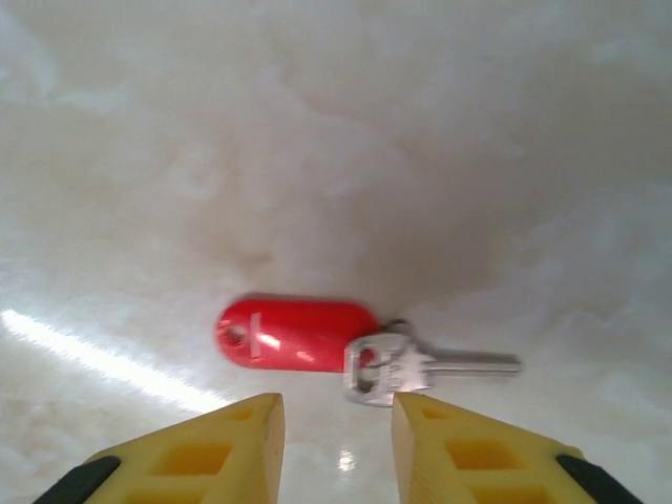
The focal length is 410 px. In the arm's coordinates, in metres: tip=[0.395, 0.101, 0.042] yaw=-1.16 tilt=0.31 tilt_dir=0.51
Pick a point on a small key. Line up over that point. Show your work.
Small key: at (400, 368)
Where the gripper would land: (341, 360)
Gap right in the image ≈ 0.018 m
Gap up in the image ≈ -0.004 m
Image right, in the arm's axes = (cos(yaw), sin(yaw)) = (cos(-1.16), sin(-1.16)) = (0.399, -0.917)
Image up, in the arm's axes = (-sin(yaw), cos(yaw)) = (0.917, 0.399)
Move = gap right · image right + gap up · image up = 0.018 · (0.399, -0.917) + (-0.004) · (0.917, 0.399) = (0.004, -0.018) m
New position = tip + move = (0.395, 0.101) + (0.004, -0.018) = (0.399, 0.083) m
Length of the move = √(0.004² + (-0.018)²) = 0.018 m
Already lined up (within 0.02 m)? 0.018 < 0.02, so yes
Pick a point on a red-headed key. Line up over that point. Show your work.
Red-headed key: at (265, 333)
Where the gripper would land: (341, 360)
Gap right in the image ≈ -0.022 m
Gap up in the image ≈ 0.009 m
Image right, in the arm's axes = (cos(yaw), sin(yaw)) = (cos(-1.16), sin(-1.16)) = (0.399, -0.917)
Image up, in the arm's axes = (-sin(yaw), cos(yaw)) = (0.917, 0.399)
Move = gap right · image right + gap up · image up = -0.022 · (0.399, -0.917) + 0.009 · (0.917, 0.399) = (-0.001, 0.024) m
New position = tip + move = (0.395, 0.101) + (-0.001, 0.024) = (0.394, 0.125) m
Length of the move = √((-0.001)² + 0.024²) = 0.024 m
Already lined up (within 0.02 m)? 0.024 ≥ 0.02, so no
